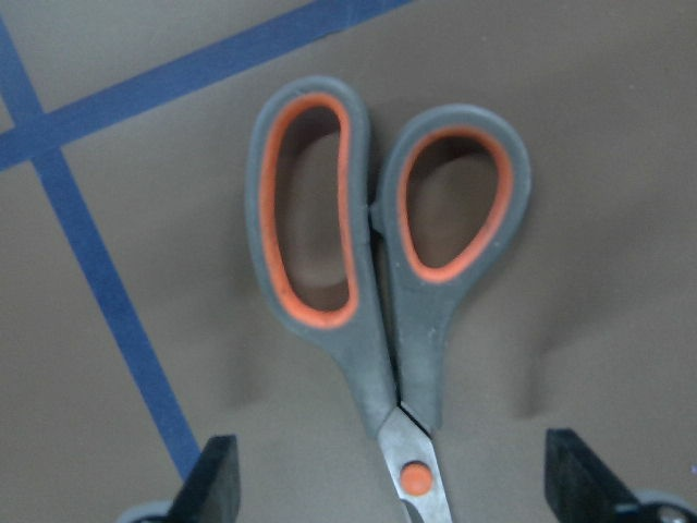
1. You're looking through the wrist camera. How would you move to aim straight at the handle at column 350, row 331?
Correction is 0.012 m left and 0.040 m up.
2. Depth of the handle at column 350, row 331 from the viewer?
Close to 0.145 m.
